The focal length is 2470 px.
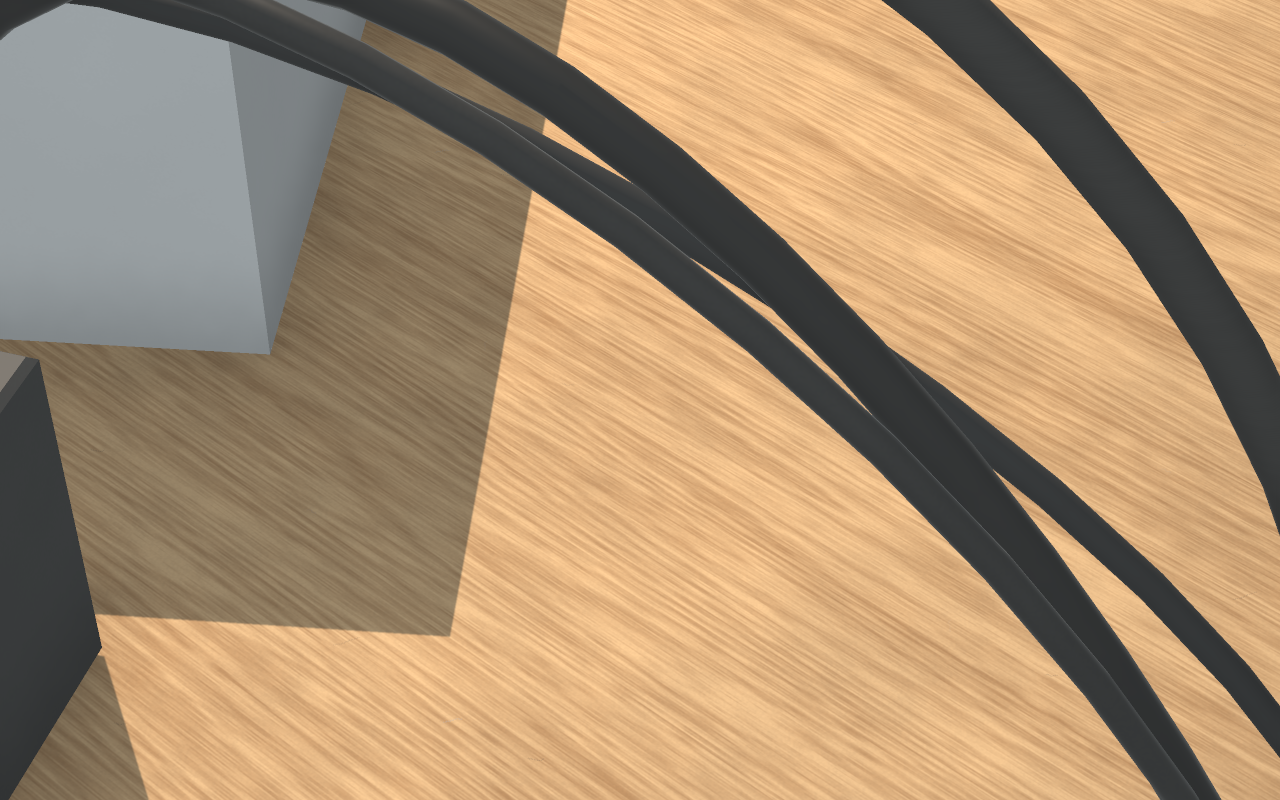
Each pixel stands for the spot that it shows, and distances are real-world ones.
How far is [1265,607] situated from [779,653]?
13.0 centimetres

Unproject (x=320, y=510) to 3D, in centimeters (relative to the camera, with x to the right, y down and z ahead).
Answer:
(-8.8, 3.0, 67.7)

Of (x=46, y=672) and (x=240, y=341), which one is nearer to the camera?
(x=46, y=672)

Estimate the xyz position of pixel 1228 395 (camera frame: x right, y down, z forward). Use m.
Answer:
(0.101, -0.001, 0.422)

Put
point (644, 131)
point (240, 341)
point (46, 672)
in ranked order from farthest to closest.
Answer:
1. point (240, 341)
2. point (46, 672)
3. point (644, 131)

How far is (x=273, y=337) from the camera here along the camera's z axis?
0.728 meters

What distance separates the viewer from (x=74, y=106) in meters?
0.668

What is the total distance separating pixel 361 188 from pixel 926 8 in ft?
1.374

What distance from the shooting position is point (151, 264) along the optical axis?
27.72 inches

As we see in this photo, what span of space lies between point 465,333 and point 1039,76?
14.18 inches

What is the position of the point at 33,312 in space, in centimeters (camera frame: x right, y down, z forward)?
(-17.7, -2.6, 72.1)

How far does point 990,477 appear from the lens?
402 mm

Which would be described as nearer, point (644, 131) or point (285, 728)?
point (644, 131)

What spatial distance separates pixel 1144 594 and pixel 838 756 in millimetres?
169

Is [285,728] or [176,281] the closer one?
[285,728]

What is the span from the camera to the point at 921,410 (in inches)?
15.61

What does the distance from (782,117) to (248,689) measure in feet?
0.937

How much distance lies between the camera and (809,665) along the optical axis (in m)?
0.637

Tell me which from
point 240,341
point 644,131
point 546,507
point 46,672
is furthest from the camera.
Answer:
point 240,341

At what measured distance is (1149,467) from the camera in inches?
27.18

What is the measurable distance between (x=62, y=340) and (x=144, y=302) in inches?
1.24

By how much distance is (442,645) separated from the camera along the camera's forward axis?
2.104 ft

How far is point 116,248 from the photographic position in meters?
0.701
